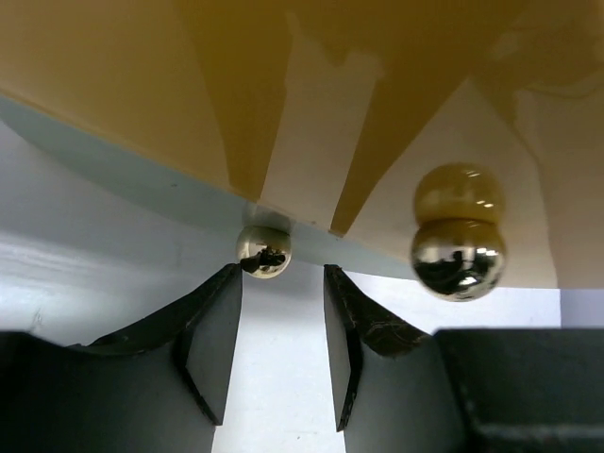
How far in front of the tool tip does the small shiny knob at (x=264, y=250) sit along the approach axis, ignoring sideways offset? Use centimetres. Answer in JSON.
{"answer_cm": 0.7}
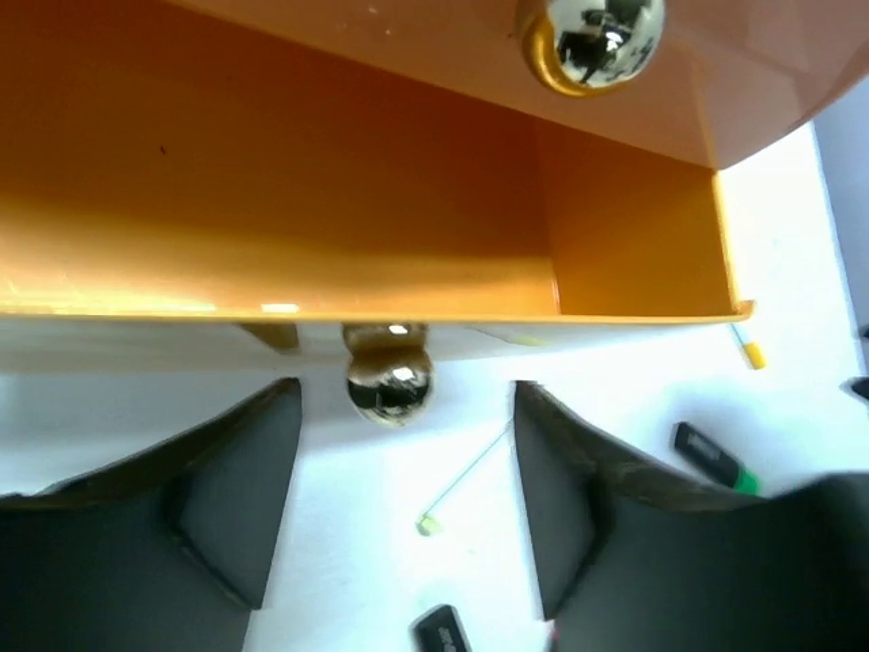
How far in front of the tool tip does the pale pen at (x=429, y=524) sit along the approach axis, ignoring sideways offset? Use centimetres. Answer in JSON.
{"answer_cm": 2.1}
